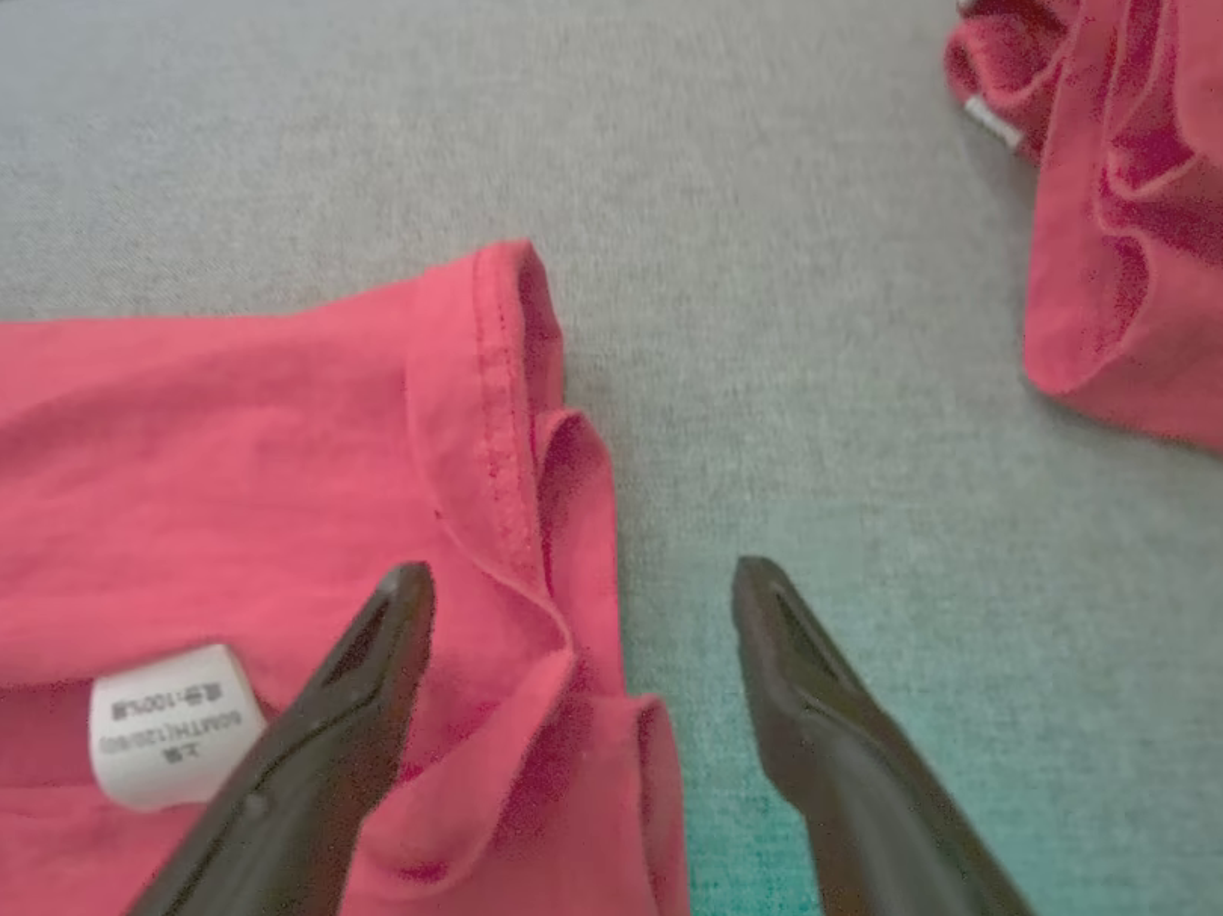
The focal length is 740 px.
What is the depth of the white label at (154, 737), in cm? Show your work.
True size ~ 2.5 cm
Endpoints: (91, 757), (258, 707)
Apparent size = sqrt((258 - 91)**2 + (757 - 707)**2) = 174 px
Distance from the camera = focal length * true size / apparent size = 740 * 2.5 / 174 = 10.6 cm
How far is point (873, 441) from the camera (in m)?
0.146
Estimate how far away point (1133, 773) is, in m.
0.118
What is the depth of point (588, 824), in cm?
11.1
